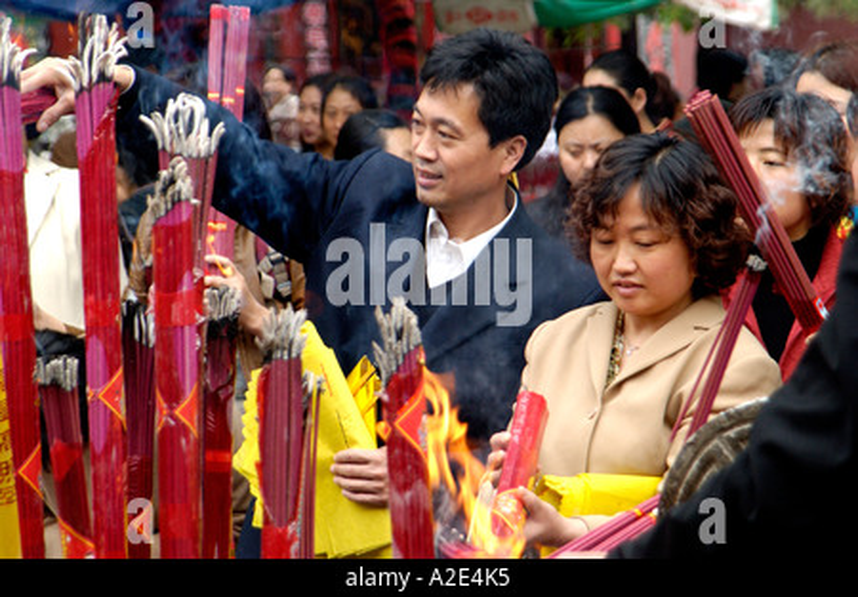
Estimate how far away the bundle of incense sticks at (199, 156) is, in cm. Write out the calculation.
Endpoints: (143, 115), (201, 270)
Actual size ≈ 18.3 cm
Size in the image = sqrt((201 - 143)^2 + (270 - 115)^2) = 165 px
Focal length ≈ 2600 px
Depth = focal length * actual size / size in the image = 2600 * 18.3 / 165 = 288.4 cm
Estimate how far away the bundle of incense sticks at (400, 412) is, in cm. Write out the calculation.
Endpoints: (393, 298), (418, 558)
Actual size ≈ 27.9 cm
Size in the image = sqrt((418 - 393)^2 + (558 - 298)^2) = 261 px
Depth = focal length * actual size / size in the image = 2600 * 27.9 / 261 = 277.9 cm
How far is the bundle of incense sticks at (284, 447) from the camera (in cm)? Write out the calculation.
Endpoints: (281, 309), (281, 558)
Actual size ≈ 26.8 cm
Size in the image = 558 - 309 = 249 px
Depth = focal length * actual size / size in the image = 2600 * 26.8 / 249 = 279.8 cm
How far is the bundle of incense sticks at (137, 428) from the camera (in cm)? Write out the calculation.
Endpoints: (137, 298), (143, 558)
Actual size ≈ 29.4 cm
Size in the image = sqrt((143 - 137)^2 + (558 - 298)^2) = 260 px
Depth = focal length * actual size / size in the image = 2600 * 29.4 / 260 = 294.0 cm
